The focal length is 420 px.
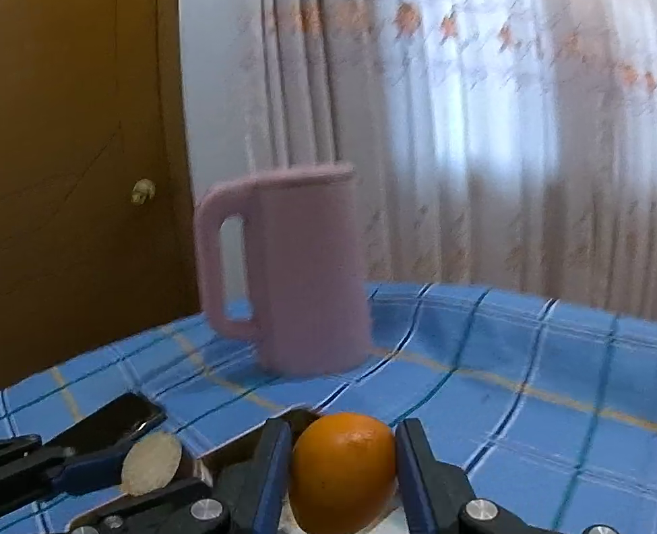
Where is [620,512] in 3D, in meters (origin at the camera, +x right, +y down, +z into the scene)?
(0.199, 0.157, 0.190)

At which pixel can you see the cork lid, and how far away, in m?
[151,463], 0.151 m

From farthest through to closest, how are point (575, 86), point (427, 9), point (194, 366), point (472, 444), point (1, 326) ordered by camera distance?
1. point (575, 86)
2. point (427, 9)
3. point (1, 326)
4. point (194, 366)
5. point (472, 444)

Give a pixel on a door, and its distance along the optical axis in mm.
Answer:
[52, 129], 854 mm

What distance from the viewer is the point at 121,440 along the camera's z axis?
32.4cm

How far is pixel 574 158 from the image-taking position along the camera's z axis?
1.177 metres

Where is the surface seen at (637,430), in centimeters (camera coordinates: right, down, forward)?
(26.5, 12.9, 26.0)

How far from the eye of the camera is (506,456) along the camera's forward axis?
0.893 feet

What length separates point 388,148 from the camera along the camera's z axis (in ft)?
3.480

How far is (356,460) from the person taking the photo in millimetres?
107

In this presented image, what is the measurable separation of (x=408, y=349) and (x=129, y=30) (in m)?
1.070

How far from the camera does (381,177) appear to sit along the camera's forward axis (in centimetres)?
105.0

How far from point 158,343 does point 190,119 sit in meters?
0.744

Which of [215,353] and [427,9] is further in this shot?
[427,9]

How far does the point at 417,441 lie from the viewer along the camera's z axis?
100 mm

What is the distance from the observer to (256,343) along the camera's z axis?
1.497 ft

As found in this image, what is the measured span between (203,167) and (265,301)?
72.4 centimetres

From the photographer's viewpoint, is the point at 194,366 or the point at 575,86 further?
the point at 575,86

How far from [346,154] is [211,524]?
103.1cm
